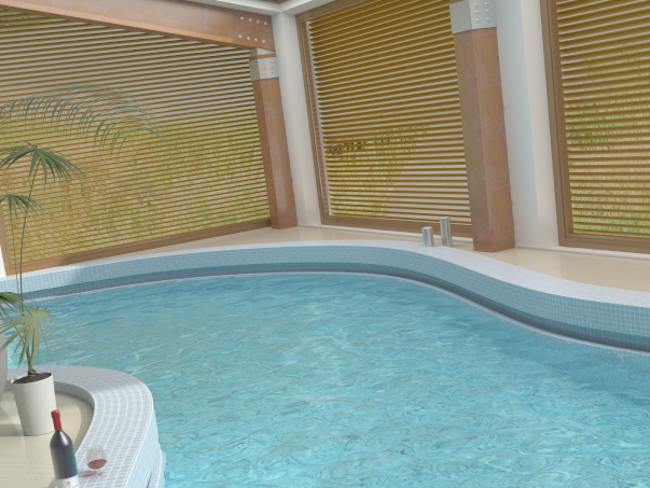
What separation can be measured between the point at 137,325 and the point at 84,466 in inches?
202

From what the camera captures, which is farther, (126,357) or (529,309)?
(126,357)

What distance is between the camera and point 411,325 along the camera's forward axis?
323 inches

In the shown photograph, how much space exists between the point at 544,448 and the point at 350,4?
27.7ft

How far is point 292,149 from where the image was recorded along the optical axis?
14049mm

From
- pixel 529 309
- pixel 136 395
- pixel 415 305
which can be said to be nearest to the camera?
pixel 136 395

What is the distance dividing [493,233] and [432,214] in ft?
7.35

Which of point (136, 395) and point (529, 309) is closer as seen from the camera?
point (136, 395)

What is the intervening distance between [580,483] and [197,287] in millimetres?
7521

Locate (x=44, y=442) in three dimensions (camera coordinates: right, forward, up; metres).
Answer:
(-1.60, 5.29, -1.13)

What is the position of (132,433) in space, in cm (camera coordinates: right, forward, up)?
(-103, 501, -102)

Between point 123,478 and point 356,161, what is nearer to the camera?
point 123,478

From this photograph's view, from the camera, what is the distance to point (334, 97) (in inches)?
540

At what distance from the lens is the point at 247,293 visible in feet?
35.1

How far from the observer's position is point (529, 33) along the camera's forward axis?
937 centimetres

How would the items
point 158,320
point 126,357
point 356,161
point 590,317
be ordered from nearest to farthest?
1. point 590,317
2. point 126,357
3. point 158,320
4. point 356,161

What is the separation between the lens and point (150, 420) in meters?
5.22

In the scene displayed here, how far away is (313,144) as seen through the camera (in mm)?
13942

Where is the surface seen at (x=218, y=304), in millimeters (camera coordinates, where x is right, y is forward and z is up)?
(-1154, 10267, -653)

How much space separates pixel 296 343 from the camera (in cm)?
806

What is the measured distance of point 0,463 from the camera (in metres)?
5.00

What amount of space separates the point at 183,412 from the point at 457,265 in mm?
3435

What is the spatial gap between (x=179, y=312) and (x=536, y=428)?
17.7ft
